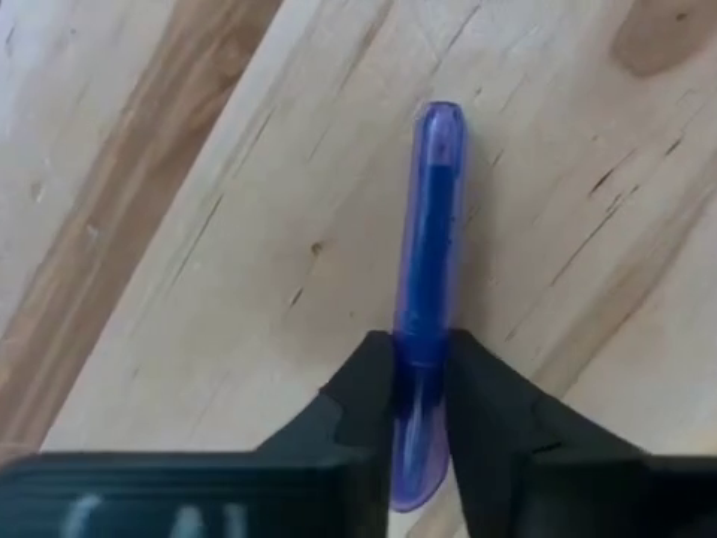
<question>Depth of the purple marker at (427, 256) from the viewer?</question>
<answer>The camera is 81 mm from the purple marker at (427, 256).</answer>
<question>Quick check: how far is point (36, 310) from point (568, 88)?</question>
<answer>Looks like 95 mm.</answer>
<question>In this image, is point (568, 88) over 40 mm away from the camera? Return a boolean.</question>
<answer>true</answer>
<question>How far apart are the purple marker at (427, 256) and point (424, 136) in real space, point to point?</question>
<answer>Straight line: 19 mm.</answer>
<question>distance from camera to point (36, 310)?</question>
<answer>Approximately 86 mm.</answer>
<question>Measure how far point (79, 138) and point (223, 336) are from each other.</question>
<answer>About 39 mm.</answer>
